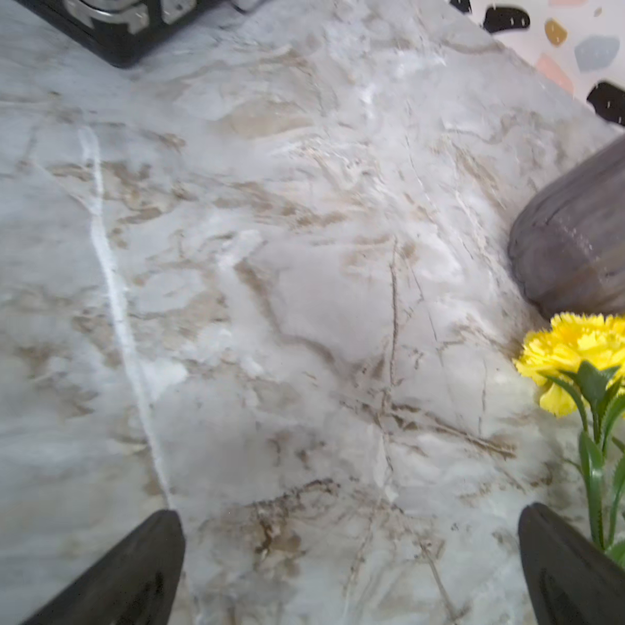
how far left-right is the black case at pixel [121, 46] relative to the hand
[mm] 122 millimeters to the left, more or less.
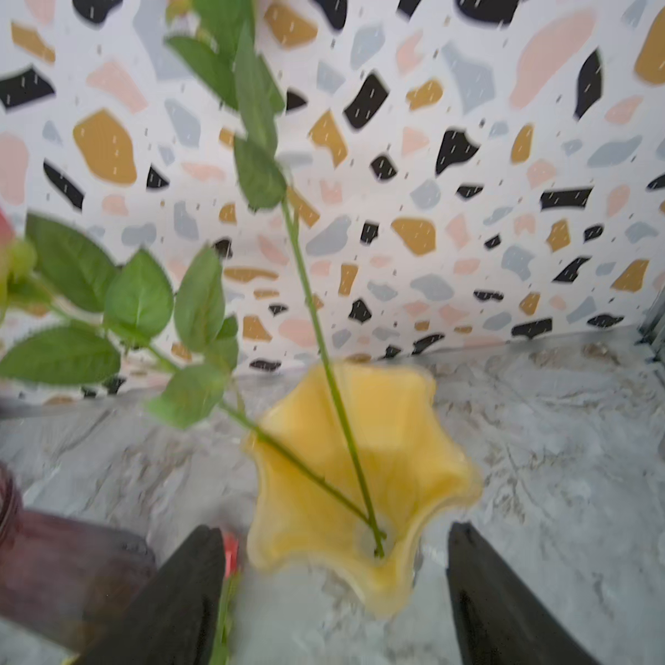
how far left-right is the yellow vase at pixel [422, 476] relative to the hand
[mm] 56 millimeters to the right, more or less.
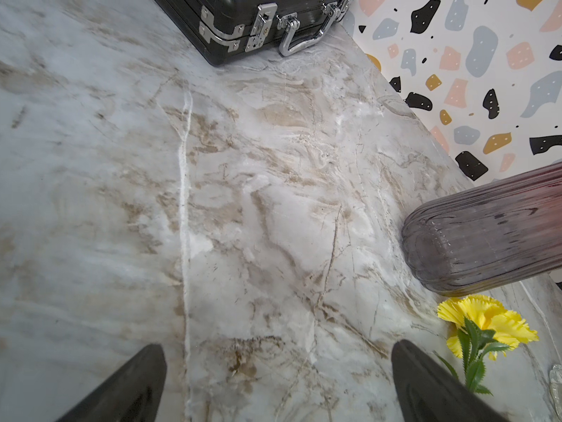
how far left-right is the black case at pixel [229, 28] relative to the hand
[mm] 41 millimeters to the left, more or less.
